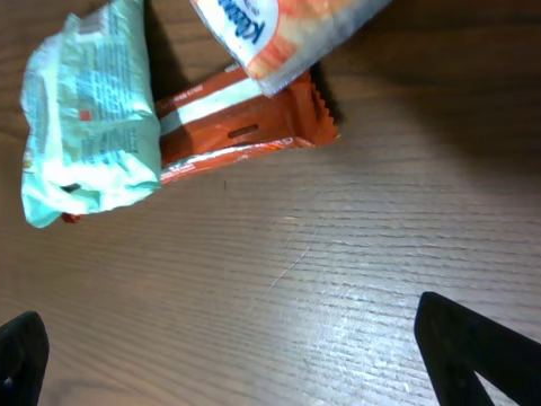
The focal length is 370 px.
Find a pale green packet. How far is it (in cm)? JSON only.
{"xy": [92, 157], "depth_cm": 15.9}
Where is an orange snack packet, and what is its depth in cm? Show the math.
Pixel: (228, 124)
Opposite edges: (228, 70), (249, 157)
Apparent size = √((249 - 228)² + (157 - 70)²) = 89 px
Actual size ≈ 4.0 cm
Depth = focal length × actual size / apparent size = 370 × 4.0 / 89 = 16.6 cm
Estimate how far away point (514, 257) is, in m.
0.13
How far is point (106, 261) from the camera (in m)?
0.25
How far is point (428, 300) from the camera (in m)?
0.09
